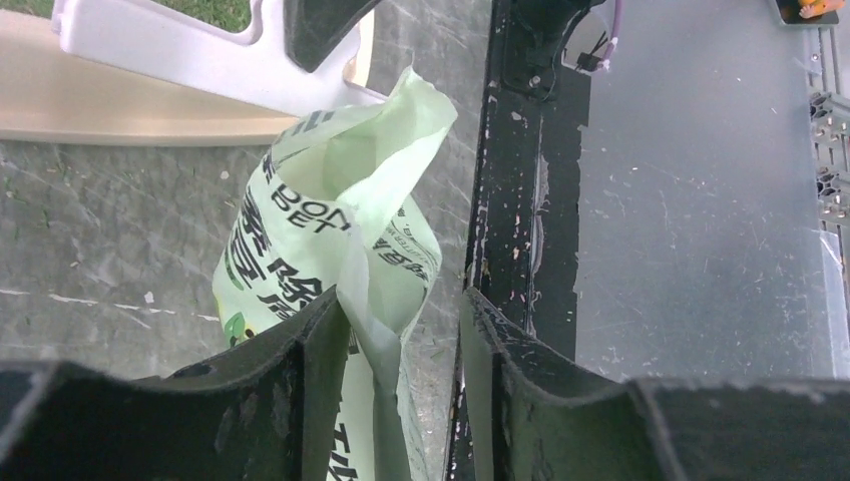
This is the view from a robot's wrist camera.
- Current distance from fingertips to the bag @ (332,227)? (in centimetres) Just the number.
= 3
